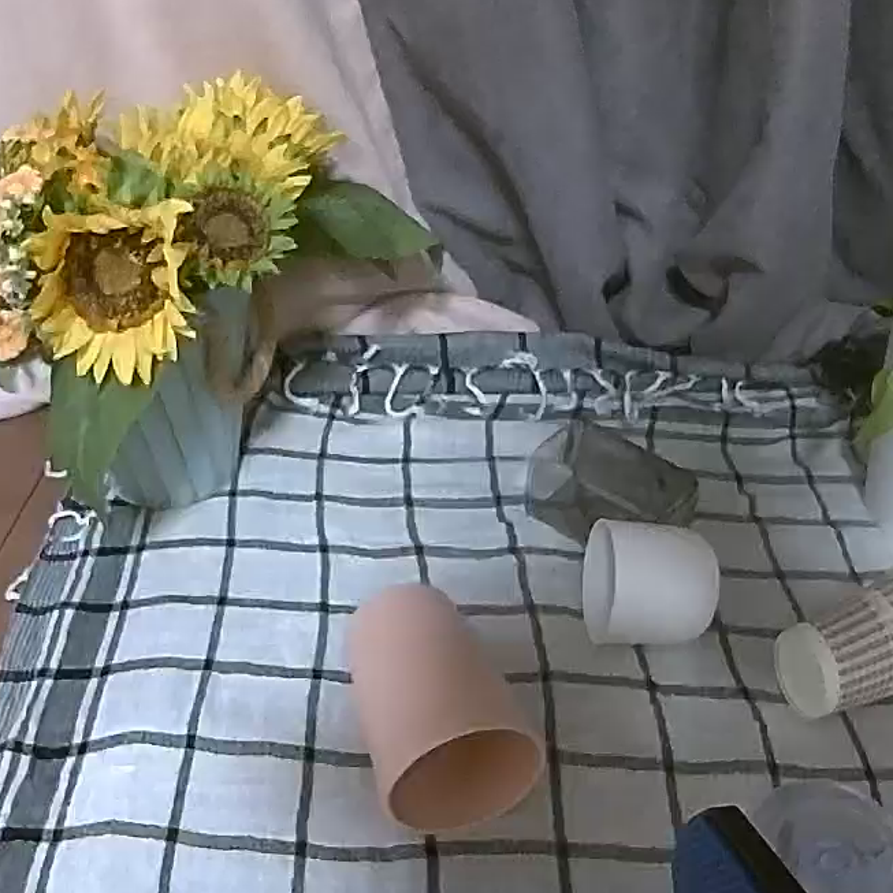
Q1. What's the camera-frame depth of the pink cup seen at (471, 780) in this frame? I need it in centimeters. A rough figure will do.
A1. 39 cm

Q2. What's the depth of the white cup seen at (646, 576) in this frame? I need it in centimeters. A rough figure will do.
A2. 43 cm

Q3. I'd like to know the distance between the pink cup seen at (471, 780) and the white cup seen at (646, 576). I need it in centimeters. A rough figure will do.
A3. 14 cm

